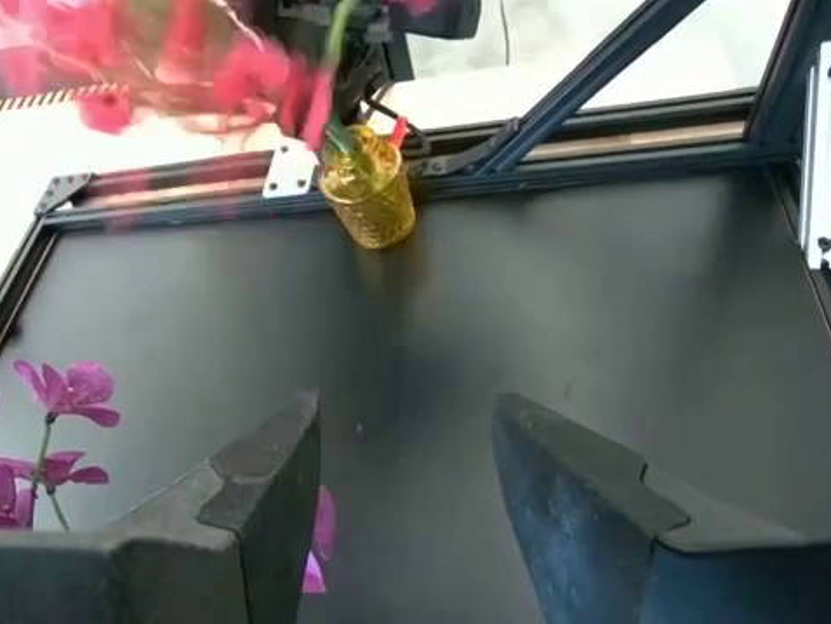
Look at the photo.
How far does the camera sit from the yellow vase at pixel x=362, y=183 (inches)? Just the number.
18.3

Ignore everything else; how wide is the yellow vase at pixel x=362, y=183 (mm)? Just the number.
69

